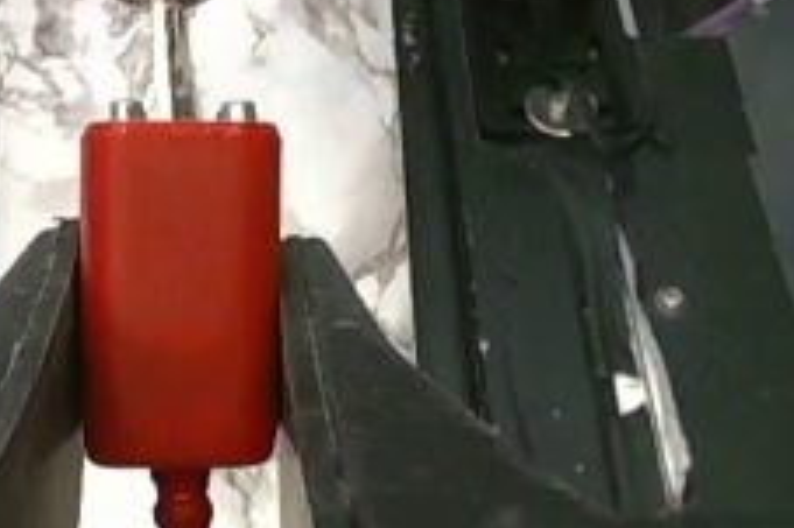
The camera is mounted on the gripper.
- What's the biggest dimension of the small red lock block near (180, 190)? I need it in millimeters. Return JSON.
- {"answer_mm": 30}
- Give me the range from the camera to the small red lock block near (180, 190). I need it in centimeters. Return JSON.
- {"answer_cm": 11.9}
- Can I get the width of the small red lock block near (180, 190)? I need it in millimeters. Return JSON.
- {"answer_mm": 17}
